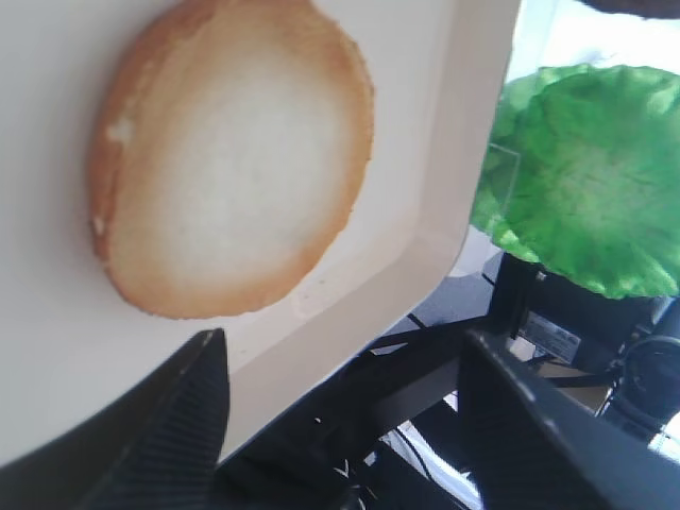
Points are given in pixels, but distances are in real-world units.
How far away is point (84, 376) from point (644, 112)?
0.785ft

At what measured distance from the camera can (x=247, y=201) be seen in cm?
15.2

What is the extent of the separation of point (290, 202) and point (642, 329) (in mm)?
380

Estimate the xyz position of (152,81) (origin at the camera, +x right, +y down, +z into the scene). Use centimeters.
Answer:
(-4.3, -3.4, 11.9)

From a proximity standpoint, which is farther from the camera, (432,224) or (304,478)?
(304,478)

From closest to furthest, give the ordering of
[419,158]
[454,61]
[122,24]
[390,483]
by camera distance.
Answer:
[122,24]
[454,61]
[419,158]
[390,483]

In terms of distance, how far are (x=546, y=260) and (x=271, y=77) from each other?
8.61 inches

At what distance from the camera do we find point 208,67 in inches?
4.88

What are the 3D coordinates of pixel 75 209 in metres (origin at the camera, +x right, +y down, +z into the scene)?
(-0.067, -0.006, 0.132)

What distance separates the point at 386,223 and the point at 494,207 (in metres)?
0.084

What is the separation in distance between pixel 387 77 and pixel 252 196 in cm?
7.7

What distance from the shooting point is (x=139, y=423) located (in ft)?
0.253

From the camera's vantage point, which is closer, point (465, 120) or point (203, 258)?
point (203, 258)

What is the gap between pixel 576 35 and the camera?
1.026ft

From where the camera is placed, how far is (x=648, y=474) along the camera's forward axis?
0.067m

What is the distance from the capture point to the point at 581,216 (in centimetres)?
27.1

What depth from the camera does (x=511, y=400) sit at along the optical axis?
88 millimetres

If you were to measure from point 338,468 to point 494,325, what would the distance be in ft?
0.650

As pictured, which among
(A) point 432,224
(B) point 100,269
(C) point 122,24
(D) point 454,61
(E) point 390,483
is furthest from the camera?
(E) point 390,483

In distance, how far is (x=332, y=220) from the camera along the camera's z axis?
185 mm

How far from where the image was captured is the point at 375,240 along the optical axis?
247mm

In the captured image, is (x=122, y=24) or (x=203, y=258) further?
(x=203, y=258)

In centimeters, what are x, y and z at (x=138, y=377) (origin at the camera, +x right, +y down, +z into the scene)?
(-6.8, 4.9, 17.7)
